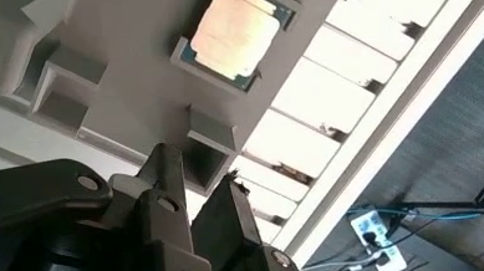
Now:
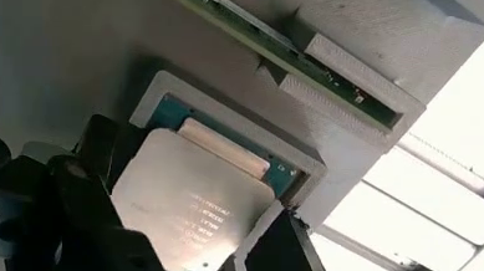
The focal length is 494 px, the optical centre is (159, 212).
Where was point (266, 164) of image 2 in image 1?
[274, 7]
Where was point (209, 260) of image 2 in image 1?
[248, 66]
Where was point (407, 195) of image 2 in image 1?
[354, 30]
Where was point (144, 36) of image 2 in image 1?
out of view
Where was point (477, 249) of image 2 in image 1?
[398, 63]
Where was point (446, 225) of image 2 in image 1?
[378, 48]
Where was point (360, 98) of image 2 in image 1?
out of view
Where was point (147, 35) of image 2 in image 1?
out of view
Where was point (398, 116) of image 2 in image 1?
out of view
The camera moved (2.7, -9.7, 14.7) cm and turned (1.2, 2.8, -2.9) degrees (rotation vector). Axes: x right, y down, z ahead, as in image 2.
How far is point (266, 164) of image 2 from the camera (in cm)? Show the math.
Same point in image 1: (274, 7)
Lens distortion: small
Without the rotation = (274, 7) rotated by (-1.2, -2.8, 2.9) degrees = (258, 26)
Parallax in y = 26 - 164 = -138 px
Pixels from centre = 26 - 212 = -186 px
Depth = (focal length × move down - pixels from centre × move ahead) / parallax = (494 × (-9.7) - (-186) × 14.7) / (-138) = (-4791.8 - (-2734.2)) / (-138) = -2057.6 / (-138) = 14.9 cm
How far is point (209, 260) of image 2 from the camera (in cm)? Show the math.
Same point in image 1: (248, 66)
Lens distortion: small
Without the rotation = (248, 66) rotated by (-1.2, -2.8, 2.9) degrees = (230, 82)
Parallax in y = 82 - 260 = -178 px
Pixels from centre = 82 - 212 = -130 px
Depth = (focal length × move down - pixels from centre × move ahead) / parallax = (494 × (-9.7) - (-130) × 14.7) / (-178) = (-4791.8 - (-1911)) / (-178) = -2880.8 / (-178) = 16.2 cm
